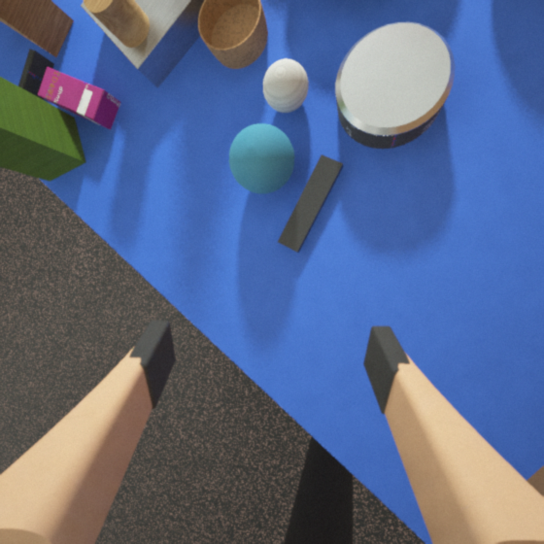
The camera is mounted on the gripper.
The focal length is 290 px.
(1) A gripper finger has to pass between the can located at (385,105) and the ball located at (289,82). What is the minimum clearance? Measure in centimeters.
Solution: 2.5 centimeters.
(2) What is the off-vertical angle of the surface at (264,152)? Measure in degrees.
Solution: 66 degrees.
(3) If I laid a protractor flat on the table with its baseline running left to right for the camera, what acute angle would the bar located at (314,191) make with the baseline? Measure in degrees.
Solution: 62 degrees.
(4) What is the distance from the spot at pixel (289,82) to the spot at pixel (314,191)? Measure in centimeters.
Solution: 8.9 centimeters.
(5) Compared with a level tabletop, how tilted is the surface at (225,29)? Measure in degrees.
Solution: 0 degrees.
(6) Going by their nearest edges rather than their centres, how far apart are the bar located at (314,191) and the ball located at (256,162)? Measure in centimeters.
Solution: 1.6 centimeters.
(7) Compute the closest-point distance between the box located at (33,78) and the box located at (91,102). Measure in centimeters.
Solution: 2.5 centimeters.
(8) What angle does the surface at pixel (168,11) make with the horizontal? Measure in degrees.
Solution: 0 degrees.
